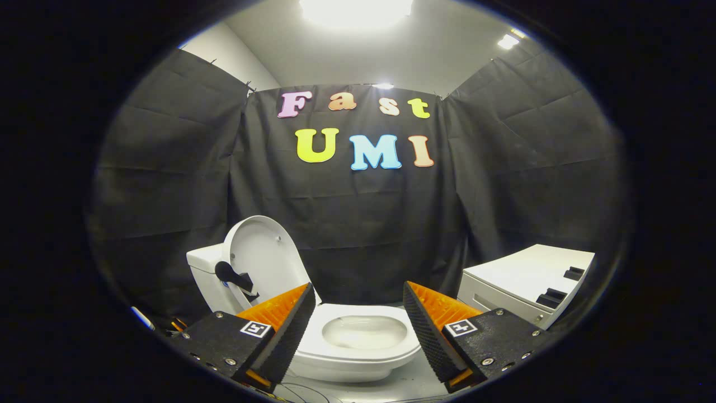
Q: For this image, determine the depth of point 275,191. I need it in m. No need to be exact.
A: It's about 1.12 meters away.
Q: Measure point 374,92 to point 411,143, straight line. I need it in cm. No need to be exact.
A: Best guess: 64 centimeters.
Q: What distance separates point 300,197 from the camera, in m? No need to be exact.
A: Estimated at 1.15 meters.
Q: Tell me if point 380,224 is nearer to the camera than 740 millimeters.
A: No
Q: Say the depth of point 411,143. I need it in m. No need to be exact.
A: Roughly 1.25 meters from the viewpoint.
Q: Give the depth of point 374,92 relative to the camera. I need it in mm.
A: It's roughly 1272 millimeters from the lens.
